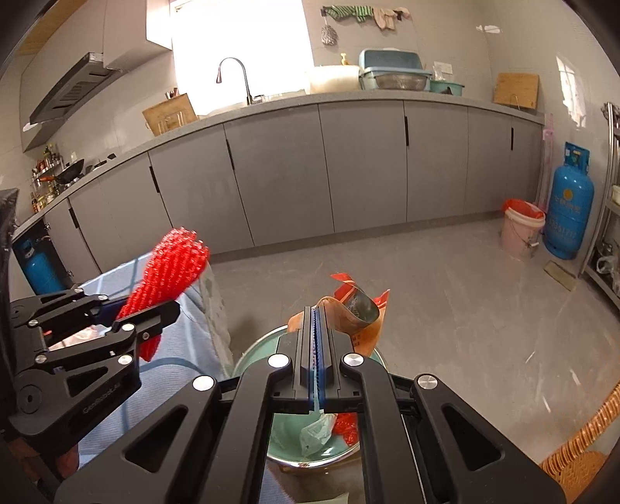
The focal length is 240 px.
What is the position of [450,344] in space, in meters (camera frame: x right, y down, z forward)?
(0.473, 0.305, 0.672)

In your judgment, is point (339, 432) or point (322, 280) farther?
point (322, 280)

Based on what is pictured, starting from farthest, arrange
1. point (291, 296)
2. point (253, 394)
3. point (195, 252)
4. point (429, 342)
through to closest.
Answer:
point (291, 296) > point (429, 342) > point (195, 252) > point (253, 394)

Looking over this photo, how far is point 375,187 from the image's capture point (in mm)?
1118

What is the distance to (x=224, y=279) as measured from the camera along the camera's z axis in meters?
1.18

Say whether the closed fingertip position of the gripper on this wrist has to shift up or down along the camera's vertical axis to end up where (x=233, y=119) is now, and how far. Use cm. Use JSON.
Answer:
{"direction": "up", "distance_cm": 62.8}

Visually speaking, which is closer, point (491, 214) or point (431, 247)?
point (431, 247)

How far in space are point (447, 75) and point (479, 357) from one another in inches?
73.61

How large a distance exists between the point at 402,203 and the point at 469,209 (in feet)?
1.62

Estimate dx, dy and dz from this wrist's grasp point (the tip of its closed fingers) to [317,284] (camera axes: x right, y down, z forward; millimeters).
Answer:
(27, 94, 921)

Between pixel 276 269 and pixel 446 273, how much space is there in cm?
81.5

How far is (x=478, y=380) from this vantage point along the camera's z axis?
528 millimetres

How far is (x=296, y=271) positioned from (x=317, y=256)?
0.14 meters

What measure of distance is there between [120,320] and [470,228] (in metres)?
1.59

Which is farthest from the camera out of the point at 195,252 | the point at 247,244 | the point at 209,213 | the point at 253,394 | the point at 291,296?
the point at 247,244

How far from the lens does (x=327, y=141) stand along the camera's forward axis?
0.98 meters

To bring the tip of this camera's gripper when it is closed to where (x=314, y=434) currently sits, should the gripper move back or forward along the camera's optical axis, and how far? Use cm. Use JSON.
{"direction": "forward", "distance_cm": 20.6}

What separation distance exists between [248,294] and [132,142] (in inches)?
59.69

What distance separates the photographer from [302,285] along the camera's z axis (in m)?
1.06

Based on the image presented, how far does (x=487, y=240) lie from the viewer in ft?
3.61

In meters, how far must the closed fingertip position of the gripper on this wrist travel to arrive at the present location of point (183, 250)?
0.11

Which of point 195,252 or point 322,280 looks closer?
point 195,252

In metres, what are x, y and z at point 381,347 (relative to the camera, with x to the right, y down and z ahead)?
(0.235, 0.308, 0.729)

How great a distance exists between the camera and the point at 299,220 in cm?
118.8

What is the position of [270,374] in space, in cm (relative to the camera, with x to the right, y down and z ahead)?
(-1.3, 3.9, 7.1)

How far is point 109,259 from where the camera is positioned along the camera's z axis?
119.8 centimetres

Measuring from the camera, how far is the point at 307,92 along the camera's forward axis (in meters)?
0.98
